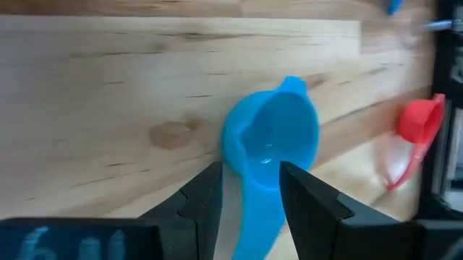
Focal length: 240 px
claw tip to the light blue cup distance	68 millimeters
